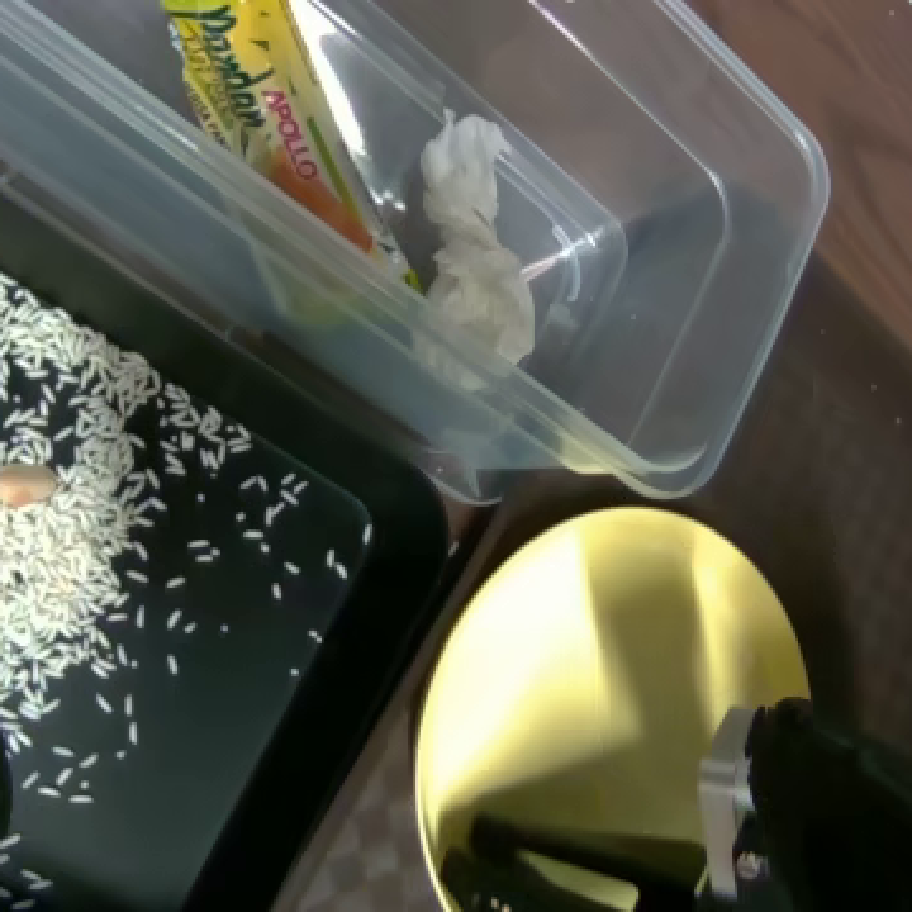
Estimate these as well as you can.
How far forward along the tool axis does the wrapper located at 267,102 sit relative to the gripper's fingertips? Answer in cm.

23.6 cm

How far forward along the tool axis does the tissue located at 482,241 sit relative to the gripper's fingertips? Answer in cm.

22.7 cm

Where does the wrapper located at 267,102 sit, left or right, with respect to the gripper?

left

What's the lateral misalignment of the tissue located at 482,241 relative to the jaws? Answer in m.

right 0.039 m

